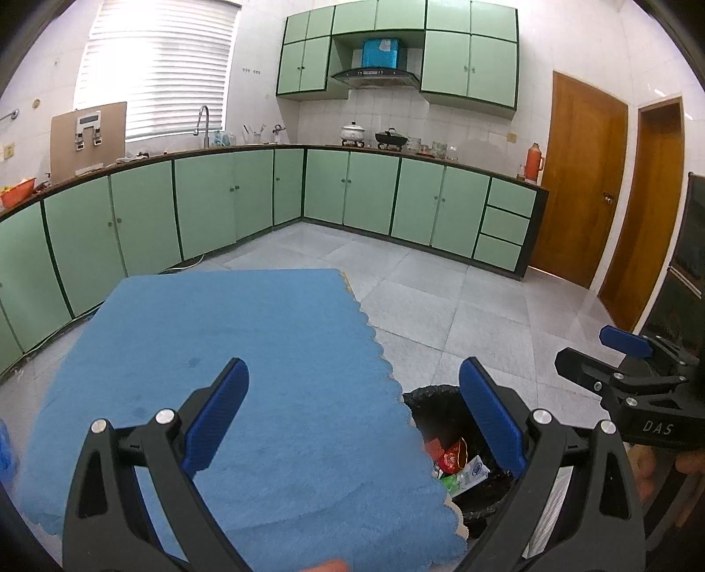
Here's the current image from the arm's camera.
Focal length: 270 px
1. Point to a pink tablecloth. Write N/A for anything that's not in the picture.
N/A
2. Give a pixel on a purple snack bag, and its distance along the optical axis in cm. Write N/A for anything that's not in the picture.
N/A
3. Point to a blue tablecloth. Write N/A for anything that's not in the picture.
(220, 352)
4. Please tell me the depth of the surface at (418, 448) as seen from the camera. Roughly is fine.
approximately 25 centimeters
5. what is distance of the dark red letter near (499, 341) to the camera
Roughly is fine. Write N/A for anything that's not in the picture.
N/A
